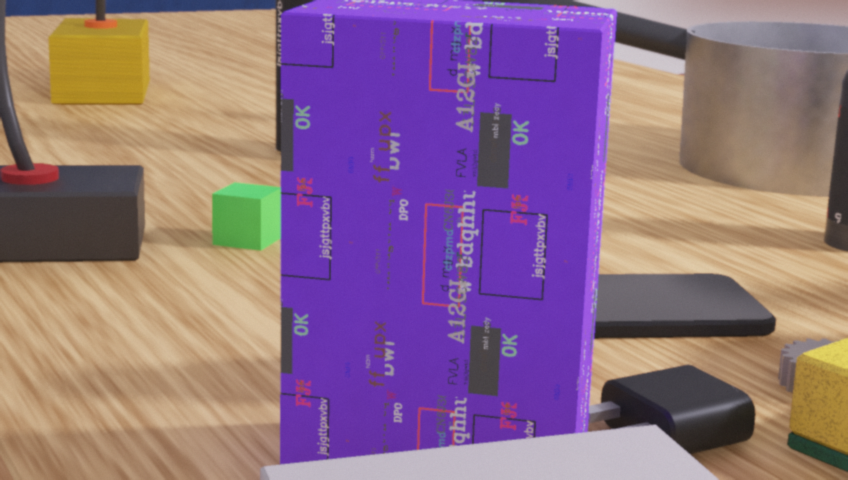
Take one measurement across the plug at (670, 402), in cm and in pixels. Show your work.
Actual span ≈ 5.7 cm
Edges: (605, 383), (753, 428)
Apparent span = sqrt((753 - 605)^2 + (428 - 383)^2) = 155 px
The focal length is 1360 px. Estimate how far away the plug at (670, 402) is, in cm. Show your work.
Depth = focal length * actual span / apparent span = 1360 * 5.7 / 155 = 50.0 cm
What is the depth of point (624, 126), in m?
1.11
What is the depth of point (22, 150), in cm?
71.1
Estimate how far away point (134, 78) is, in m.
1.12
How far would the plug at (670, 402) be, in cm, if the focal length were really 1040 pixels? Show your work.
Depth = focal length * actual span / apparent span = 1040 * 5.7 / 155 = 38.2 cm
